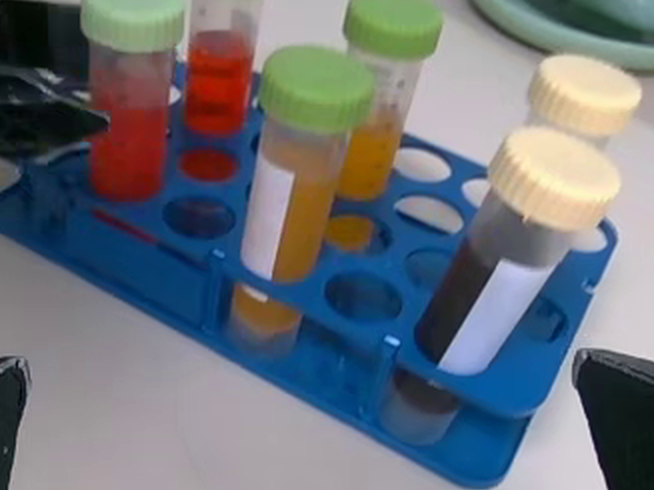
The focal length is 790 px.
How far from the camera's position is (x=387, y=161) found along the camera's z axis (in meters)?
0.333

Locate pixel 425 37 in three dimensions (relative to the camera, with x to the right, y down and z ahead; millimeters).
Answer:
(34, -74, 298)

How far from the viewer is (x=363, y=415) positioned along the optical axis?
29.2 cm

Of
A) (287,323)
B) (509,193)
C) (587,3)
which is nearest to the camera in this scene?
(509,193)

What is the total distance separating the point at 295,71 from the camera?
25.2 cm

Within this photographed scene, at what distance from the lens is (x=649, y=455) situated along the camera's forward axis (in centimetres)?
8.6

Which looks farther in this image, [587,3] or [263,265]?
[587,3]

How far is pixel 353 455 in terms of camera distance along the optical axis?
0.931 ft

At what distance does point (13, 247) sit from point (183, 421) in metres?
0.117

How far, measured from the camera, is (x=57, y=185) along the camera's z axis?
304 mm

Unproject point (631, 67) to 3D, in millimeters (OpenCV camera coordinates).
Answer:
(207, -121, 586)

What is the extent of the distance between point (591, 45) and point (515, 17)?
0.053 metres

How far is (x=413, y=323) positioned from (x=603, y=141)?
0.087 meters

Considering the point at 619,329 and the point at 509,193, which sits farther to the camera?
the point at 619,329

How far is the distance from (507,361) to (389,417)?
4.6 centimetres

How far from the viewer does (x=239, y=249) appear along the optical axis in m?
0.295

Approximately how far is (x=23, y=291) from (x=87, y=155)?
61 millimetres

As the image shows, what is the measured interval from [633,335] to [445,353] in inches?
5.22

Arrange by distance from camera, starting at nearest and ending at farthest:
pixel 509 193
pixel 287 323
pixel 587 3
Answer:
1. pixel 509 193
2. pixel 287 323
3. pixel 587 3

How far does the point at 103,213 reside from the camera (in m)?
0.300

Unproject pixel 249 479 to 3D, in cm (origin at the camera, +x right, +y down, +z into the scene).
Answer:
(-2.6, 8.0, 26.6)

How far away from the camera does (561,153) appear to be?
23.8 cm
